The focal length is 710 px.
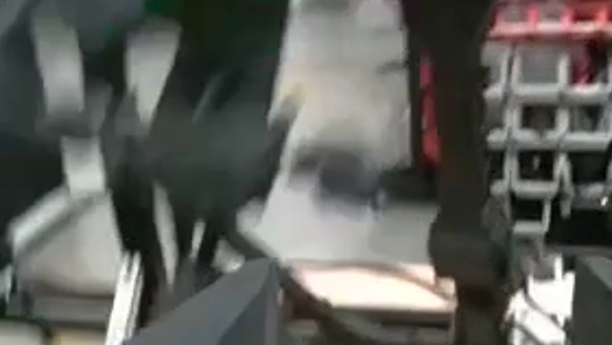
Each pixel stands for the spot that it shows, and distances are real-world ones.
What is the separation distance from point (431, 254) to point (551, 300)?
177 mm

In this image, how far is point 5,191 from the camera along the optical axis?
3.00 m

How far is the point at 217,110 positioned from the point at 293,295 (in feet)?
1.40

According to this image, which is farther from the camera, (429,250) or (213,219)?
(429,250)

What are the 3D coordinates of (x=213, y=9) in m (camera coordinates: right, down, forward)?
(-0.045, -0.081, 0.353)

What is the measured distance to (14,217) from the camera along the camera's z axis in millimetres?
3047

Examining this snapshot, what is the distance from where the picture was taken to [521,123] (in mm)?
2337

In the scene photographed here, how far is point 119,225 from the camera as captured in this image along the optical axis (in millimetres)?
770

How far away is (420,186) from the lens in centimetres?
300.2

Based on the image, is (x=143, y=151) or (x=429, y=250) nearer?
(x=143, y=151)

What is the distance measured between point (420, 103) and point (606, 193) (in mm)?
780

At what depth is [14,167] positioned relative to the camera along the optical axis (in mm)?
3041

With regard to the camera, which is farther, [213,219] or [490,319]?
[490,319]

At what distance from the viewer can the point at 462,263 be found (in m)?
0.68

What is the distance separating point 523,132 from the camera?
2.32 m

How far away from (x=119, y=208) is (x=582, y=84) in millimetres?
1862

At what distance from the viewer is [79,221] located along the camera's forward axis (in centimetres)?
329.6

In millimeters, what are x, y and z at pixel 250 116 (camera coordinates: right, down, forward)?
(-28, -29, 369)

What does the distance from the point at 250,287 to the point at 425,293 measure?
2.507 ft

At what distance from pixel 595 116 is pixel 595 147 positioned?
105 millimetres

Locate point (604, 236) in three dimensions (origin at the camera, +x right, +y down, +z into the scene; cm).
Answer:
(103.4, 22.3, 237.3)
